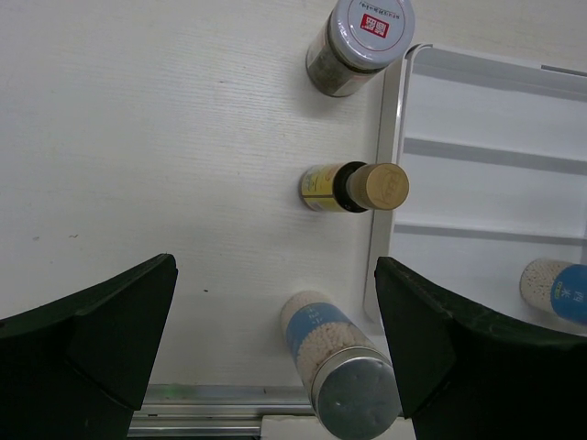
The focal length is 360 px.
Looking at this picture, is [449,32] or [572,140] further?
[572,140]

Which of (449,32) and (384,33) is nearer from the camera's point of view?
(384,33)

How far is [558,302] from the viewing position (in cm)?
35.5

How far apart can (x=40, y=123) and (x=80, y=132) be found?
33 mm

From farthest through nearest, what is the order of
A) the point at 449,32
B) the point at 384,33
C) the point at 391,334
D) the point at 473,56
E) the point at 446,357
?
the point at 449,32 → the point at 473,56 → the point at 384,33 → the point at 391,334 → the point at 446,357

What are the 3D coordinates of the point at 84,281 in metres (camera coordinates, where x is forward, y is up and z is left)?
(0.329, -0.054, 0.186)

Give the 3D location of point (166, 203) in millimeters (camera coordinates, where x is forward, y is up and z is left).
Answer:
(335, 19, 112)

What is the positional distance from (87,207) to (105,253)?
4.4cm

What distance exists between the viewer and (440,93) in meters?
0.36

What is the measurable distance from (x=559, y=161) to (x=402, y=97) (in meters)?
0.22

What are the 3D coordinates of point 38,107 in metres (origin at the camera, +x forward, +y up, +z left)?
(0.310, 0.101, 0.216)

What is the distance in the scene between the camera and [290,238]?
35.8cm

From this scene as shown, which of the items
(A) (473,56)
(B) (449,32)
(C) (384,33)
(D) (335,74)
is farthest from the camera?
(B) (449,32)

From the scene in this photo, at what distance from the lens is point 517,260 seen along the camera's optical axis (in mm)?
399

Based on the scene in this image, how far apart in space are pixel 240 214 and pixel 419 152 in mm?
191

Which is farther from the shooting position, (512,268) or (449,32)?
(512,268)

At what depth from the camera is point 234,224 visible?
1.139 ft

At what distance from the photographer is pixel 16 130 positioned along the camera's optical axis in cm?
30.9

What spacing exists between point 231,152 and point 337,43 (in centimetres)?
13.6

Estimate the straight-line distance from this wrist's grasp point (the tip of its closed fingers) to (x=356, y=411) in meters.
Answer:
0.13

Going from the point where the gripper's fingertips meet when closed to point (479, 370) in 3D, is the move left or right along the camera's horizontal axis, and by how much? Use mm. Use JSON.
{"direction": "right", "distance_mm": 42}

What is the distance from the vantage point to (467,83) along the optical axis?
0.37 m

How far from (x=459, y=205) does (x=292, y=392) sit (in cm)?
26.4

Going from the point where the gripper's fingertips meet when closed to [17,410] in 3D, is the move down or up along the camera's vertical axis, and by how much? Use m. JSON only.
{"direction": "down", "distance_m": 0.019}

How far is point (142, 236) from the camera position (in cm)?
33.4

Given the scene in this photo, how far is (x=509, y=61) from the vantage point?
33.3 centimetres

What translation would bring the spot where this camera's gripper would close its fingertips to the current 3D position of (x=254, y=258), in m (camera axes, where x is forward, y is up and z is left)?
(0.204, -0.017, 0.026)
